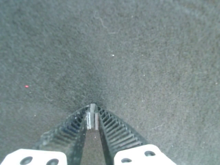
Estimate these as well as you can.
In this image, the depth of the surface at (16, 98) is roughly 14.4 cm.
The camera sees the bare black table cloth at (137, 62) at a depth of 14.4 cm.
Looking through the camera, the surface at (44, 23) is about 12.7 cm away.
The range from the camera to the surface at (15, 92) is 14.2 cm.
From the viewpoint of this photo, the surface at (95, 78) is 14.5 cm away.
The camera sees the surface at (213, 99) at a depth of 15.5 cm.
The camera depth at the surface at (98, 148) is 15.9 cm.
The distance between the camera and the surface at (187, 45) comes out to 14.1 cm.
